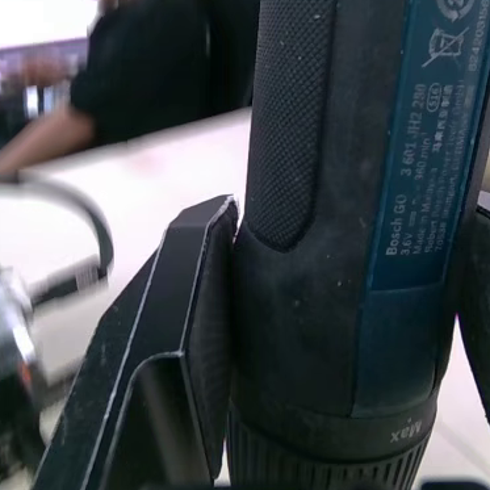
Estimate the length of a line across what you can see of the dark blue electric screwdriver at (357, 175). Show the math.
Physical size ≈ 3.3 cm
Opposite edges: (249, 165), (479, 188)
Apparent size = √((479 − 249)² + (188 − 165)²) = 231 px
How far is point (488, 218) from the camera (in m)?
0.076
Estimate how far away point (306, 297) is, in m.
0.073
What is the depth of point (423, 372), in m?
0.078
